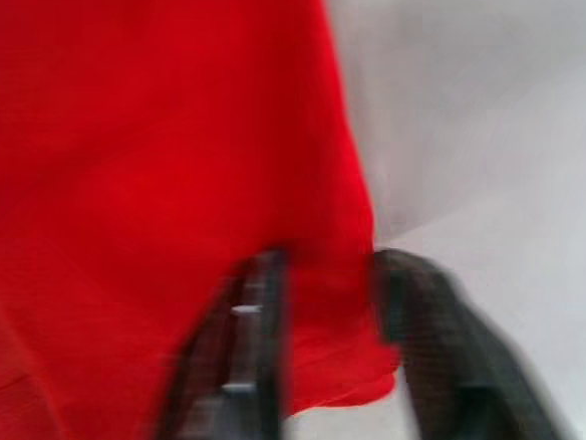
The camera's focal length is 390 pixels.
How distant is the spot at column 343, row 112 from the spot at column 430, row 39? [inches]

1.0 inches

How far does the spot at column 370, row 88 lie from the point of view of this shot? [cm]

8.6 centimeters

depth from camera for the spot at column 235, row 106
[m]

0.083 meters

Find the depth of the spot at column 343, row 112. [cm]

8.7 centimeters

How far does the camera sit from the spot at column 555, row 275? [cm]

11.4 centimeters

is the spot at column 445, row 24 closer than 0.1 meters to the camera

Yes

